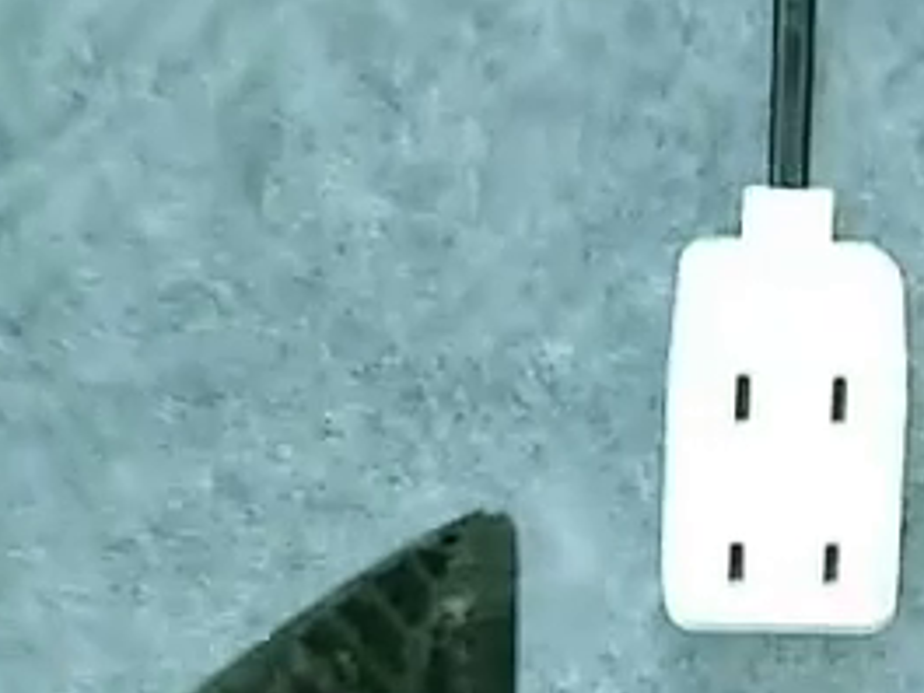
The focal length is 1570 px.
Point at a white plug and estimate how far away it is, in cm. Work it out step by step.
Position in the image: (789, 337)
Edges: (784, 190), (784, 631)
Span in pixels = 631 − 190 = 441 px
Actual span ≈ 5.6 cm
Depth = focal length × actual span ÷ span in pixels = 1570 × 5.6 ÷ 441 = 19.9 cm
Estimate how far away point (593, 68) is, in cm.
21.0
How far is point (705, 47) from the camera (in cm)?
21.0
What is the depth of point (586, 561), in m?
0.221
